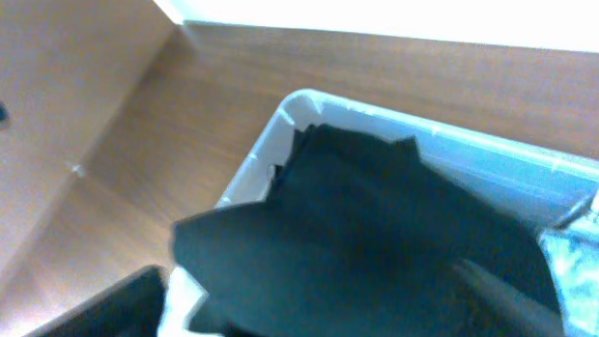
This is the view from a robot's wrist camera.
how far away is the spot at pixel (149,185) from the camera in this shot
(1) 0.558 meters
(2) 0.847 meters
(3) 0.367 meters
1
Along the viewing direction, how far away is the black fabric at pixel (355,227)?
(1) 0.102 meters
(2) 0.221 meters
(3) 0.150 meters
(4) 0.069 meters
2
Tell me whether the spot at pixel (159,251) is closer to the camera than the spot at pixel (98,206).
(1) Yes
(2) No
1
camera to the spot at pixel (481,75) distance pls
(1) 0.650 meters
(2) 0.402 meters
2
what is distance of the spot at pixel (361,227) to the camera
(1) 0.115 meters
(2) 0.221 meters
(3) 0.423 meters
(4) 0.811 meters
2
Give the 3D distance separating the black fabric at pixel (355,227) and the spot at pixel (481,75).
(1) 0.309 meters
(2) 0.149 meters
1
what's the real distance the spot at pixel (149,185) to the spot at pixel (98,206)
(1) 0.126 meters
(2) 0.061 meters
1
Give me the range from the camera to the spot at pixel (188,83).
(1) 0.437 meters
(2) 0.639 meters
2
